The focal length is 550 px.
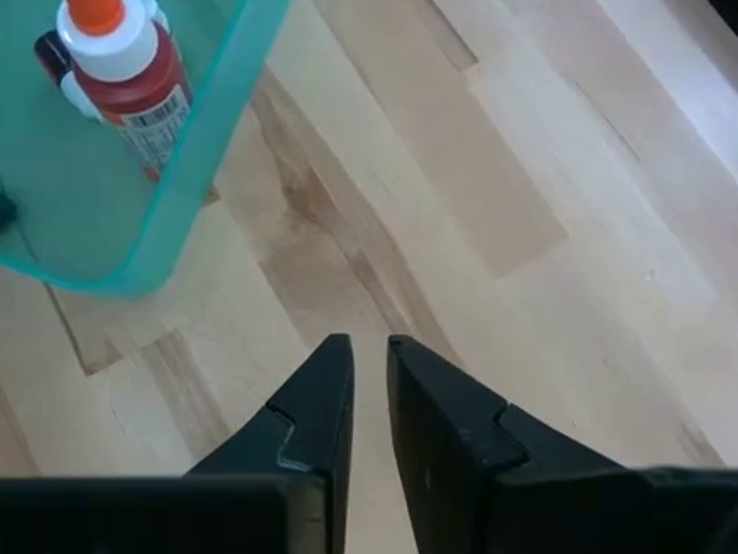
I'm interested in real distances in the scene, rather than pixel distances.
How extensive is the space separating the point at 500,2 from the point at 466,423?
0.28 meters

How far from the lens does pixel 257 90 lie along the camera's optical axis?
26.6 cm

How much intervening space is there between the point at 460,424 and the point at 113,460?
0.20 meters

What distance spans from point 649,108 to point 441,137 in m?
0.11

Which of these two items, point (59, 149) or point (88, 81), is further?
point (59, 149)

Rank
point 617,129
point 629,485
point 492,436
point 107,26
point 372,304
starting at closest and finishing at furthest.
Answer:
point 629,485, point 492,436, point 107,26, point 372,304, point 617,129

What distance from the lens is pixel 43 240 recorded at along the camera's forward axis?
0.24 m

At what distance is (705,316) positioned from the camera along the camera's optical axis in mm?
260

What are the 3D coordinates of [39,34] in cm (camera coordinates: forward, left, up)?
(25.9, 16.4, 12.1)

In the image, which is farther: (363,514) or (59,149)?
(59,149)

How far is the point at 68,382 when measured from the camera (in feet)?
0.74

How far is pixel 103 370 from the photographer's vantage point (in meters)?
0.23

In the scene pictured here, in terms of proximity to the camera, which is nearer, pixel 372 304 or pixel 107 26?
pixel 107 26

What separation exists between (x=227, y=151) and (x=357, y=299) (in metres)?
0.09

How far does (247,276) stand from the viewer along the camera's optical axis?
0.24 metres

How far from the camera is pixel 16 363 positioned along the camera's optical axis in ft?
0.74

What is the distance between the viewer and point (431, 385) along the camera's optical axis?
3.35 inches

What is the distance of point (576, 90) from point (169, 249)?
0.692 ft

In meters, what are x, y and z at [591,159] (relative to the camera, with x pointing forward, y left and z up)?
(0.273, -0.107, 0.057)

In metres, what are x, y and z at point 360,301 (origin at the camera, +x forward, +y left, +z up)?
(0.247, 0.004, -0.011)

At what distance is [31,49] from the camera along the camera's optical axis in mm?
257

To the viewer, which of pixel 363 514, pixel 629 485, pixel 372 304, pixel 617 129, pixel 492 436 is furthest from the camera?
pixel 617 129

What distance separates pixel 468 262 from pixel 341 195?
0.07m
